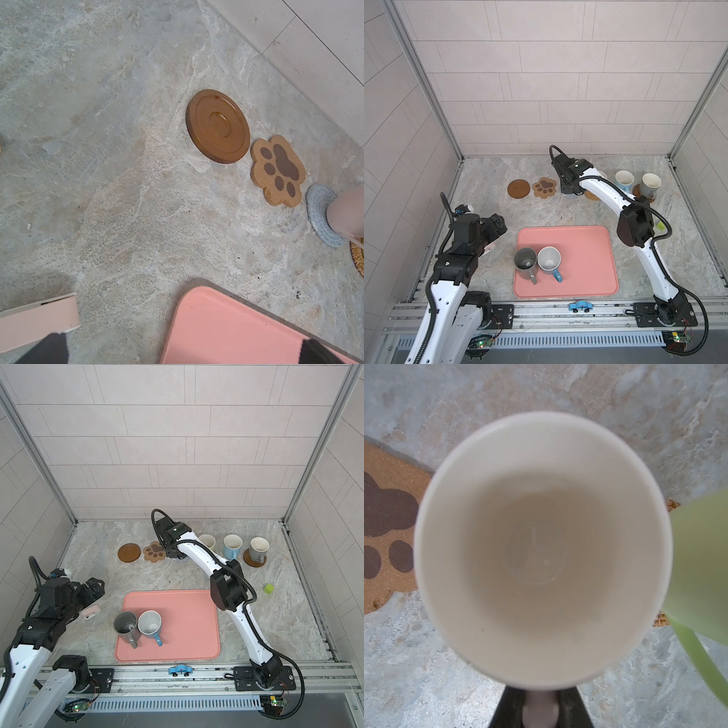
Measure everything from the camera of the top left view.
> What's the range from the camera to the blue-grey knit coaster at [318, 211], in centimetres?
42.9 cm.
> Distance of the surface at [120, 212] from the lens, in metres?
0.274 m.
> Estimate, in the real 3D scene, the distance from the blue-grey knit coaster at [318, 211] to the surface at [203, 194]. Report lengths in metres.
0.231 m.
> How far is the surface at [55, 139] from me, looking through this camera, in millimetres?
270 mm.
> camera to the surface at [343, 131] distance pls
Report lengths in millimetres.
575 mm.
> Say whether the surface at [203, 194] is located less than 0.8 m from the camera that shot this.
Yep.
